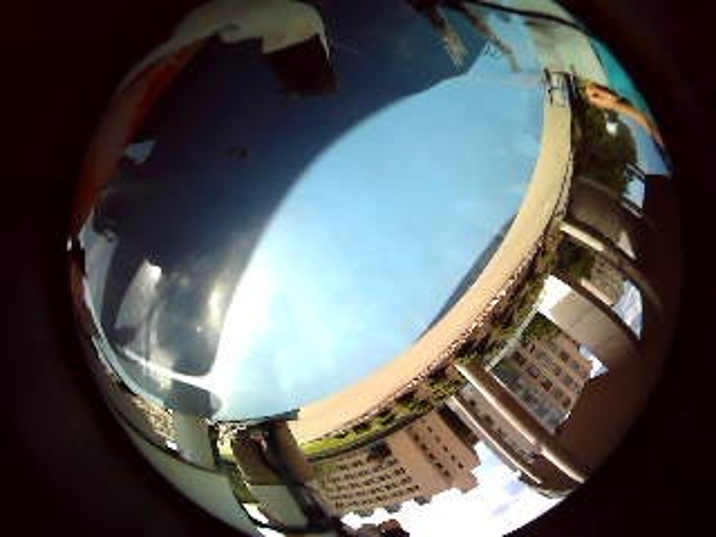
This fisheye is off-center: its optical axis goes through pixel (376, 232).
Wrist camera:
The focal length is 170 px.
### In this image, which is closer: the spot at [354, 356] or the spot at [294, 262]?
[A] the spot at [294, 262]
[B] the spot at [354, 356]
[A]

### In three-dimensional space, how far apart are the spot at [439, 189] and the spot at [289, 269]?
[A] 1.0 inches
[B] 2.6 inches
[C] 1.6 inches
[D] 4.2 inches
[D]

### What is the depth value of the spot at [439, 189]?
[A] 4.3 inches
[B] 2.5 inches
[A]

### How far is the spot at [345, 280] from me, looking through this camera?
[A] 4.2 inches
[B] 6.9 inches
[A]

### how far away is the spot at [240, 361] from the camera in this shot
[A] 3.7 inches
[B] 5.4 inches
[A]

